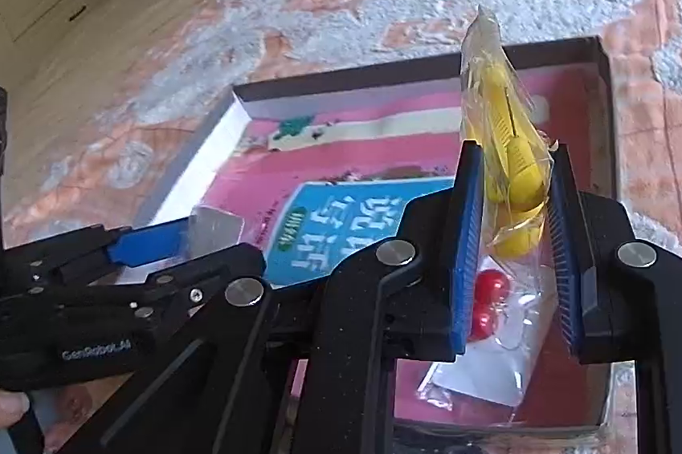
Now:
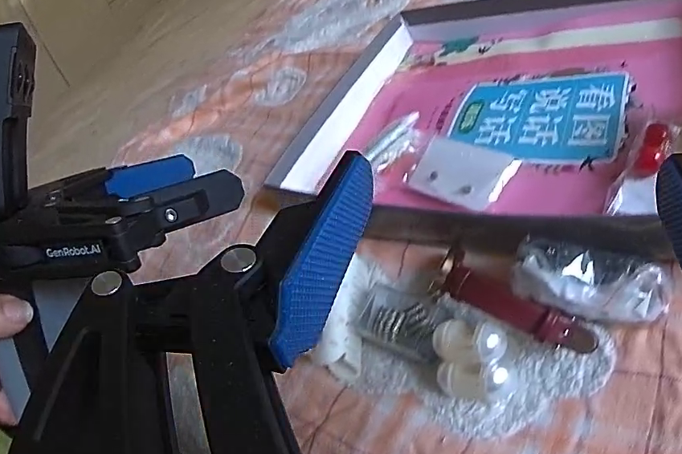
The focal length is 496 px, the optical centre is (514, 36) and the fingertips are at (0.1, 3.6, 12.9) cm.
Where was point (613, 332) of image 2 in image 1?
out of view
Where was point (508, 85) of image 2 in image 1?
[335, 187]
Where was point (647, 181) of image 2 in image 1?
[472, 350]
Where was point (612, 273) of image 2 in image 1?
out of view
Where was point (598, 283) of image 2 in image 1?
out of view
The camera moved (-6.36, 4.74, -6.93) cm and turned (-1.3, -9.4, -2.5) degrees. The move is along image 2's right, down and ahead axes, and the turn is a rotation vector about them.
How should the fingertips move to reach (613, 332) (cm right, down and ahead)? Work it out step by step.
Match in image 1: out of view, so can't triangulate
Depth ~ 19.8 cm
Right of the camera ~ 4.6 cm
Down from the camera ~ 13.8 cm
From the fingertips = (right, down, depth) - fingertips = (4.6, 13.8, 19.8) - (0.1, 3.6, 12.9) = (4.5, 10.2, 6.9) cm
If I closed now, would that point be between the fingertips? no
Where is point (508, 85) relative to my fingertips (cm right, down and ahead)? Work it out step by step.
Match in image 1: (335, 187)
Lens distortion: too large to triangulate
Depth ~ 37.4 cm
Right of the camera = (x - centre x) * depth / focal length = (508 - 514) * 37.4 / 496 = -0.5 cm
Down from the camera = (y - centre y) * depth / focal length = (85 - 36) * 37.4 / 496 = 3.7 cm
From the fingertips = (right, down, depth) - fingertips = (-0.5, 3.7, 37.4) - (0.1, 3.6, 12.9) = (-0.6, 0.1, 24.5) cm
If I closed now, would that point be between the fingertips? no
